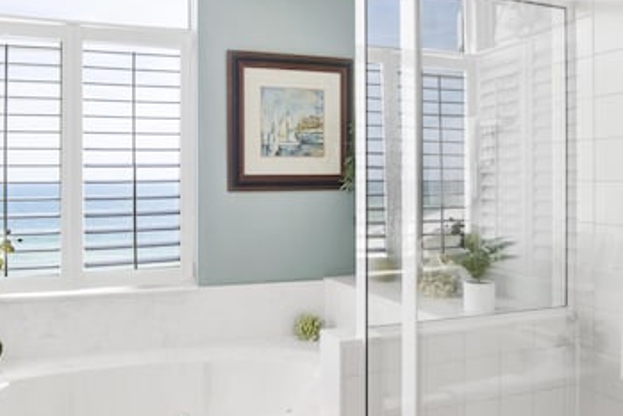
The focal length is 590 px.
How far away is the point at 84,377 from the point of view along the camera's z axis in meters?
2.65

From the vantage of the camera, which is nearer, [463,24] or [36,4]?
[463,24]

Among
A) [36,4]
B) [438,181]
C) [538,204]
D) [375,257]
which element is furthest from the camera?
[36,4]

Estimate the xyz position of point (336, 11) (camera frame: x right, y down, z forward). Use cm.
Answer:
(14, -110, 330)

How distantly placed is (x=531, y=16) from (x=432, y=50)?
35cm

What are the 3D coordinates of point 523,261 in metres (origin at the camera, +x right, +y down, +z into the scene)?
(0.51, 0.13, 1.46)

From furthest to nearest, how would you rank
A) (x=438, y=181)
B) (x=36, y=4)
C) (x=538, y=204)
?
(x=36, y=4) → (x=438, y=181) → (x=538, y=204)

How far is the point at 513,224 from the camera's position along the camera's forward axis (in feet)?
4.86

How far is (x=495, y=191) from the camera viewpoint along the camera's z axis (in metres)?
1.53

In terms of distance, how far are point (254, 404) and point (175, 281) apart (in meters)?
0.76

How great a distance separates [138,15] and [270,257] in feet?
4.83

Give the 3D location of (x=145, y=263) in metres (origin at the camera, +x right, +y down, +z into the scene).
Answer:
(-0.87, 0.29, 3.08)

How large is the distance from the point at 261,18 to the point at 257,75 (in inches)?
12.2

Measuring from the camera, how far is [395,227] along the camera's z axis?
1.89 meters

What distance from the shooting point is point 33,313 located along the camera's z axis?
278 centimetres

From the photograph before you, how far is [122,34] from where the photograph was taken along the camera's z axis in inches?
118

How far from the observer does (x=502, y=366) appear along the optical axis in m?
1.54

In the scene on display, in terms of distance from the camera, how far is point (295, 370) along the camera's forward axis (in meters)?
2.86

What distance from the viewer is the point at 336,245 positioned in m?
3.37

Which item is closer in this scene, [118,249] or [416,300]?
[416,300]

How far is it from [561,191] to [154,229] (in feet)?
7.33

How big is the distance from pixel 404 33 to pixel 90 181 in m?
1.85

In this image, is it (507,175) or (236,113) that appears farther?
(236,113)
